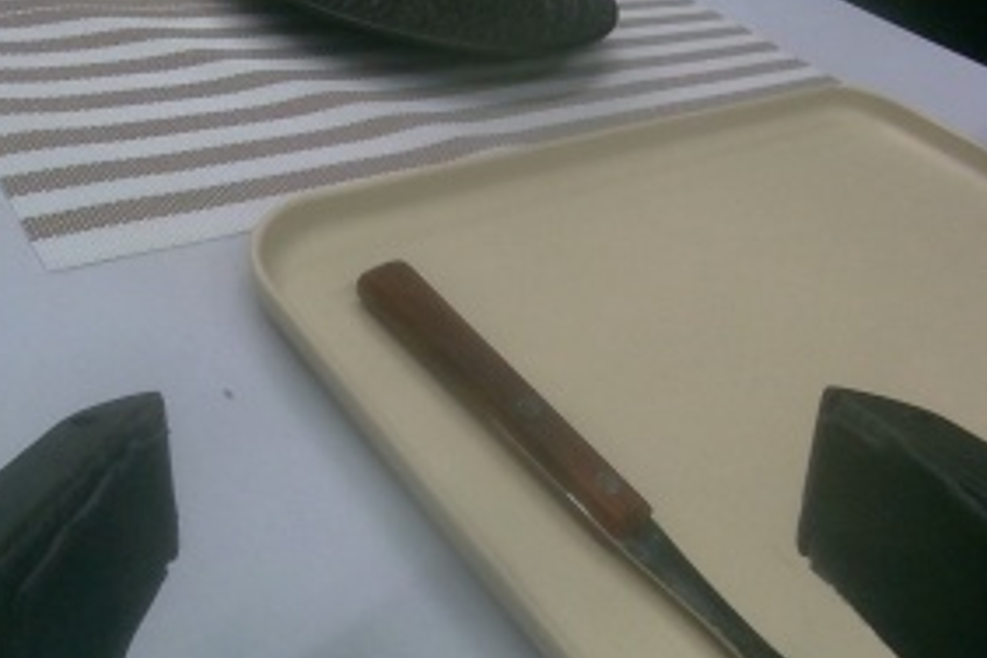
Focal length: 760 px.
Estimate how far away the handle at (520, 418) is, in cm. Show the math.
Real size ≈ 9.5 cm
Opposite edges: (373, 271), (633, 531)
Size in pixels = √((633 - 373)² + (531 - 271)²) = 368 px
Depth = focal length · real size / size in pixels = 760 · 9.5 / 368 = 19.6 cm
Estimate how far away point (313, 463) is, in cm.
17.4
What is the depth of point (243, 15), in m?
0.340
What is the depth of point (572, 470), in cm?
17.4
